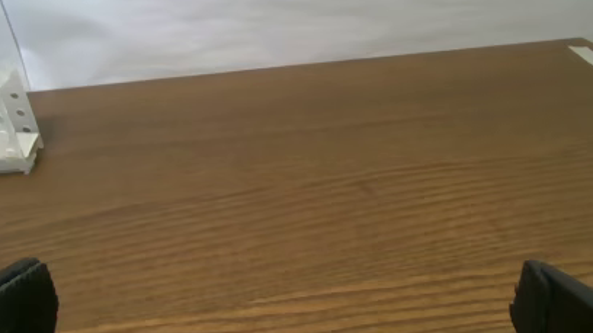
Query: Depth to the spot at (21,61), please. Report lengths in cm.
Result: I'd estimate 56.7 centimetres.
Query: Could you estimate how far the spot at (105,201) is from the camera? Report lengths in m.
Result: I'd estimate 0.404 metres.
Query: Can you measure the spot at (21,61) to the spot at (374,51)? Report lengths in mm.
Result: Looks like 454 millimetres.
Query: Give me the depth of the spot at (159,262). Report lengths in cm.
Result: About 34.4 centimetres from the camera.
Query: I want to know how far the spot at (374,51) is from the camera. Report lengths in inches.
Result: It's about 25.6 inches away.
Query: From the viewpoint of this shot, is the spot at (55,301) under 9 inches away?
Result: Yes
